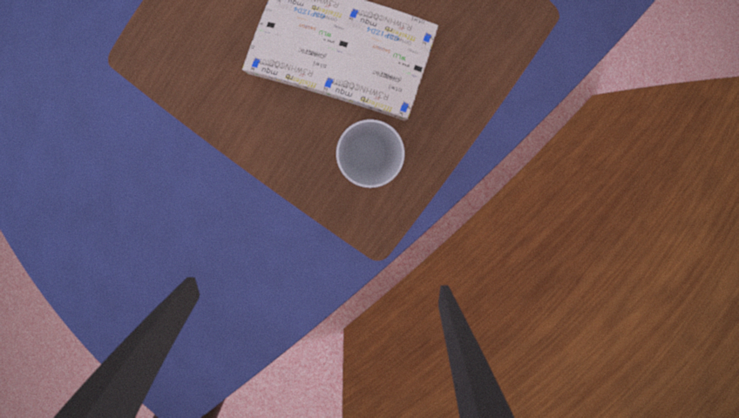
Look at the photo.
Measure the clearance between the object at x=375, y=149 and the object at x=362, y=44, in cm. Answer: 1.7 cm.
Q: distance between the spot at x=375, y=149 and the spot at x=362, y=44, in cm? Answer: 9.2 cm.
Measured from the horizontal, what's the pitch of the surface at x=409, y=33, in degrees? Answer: 0°.
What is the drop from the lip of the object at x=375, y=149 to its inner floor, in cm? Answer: 5.2 cm.
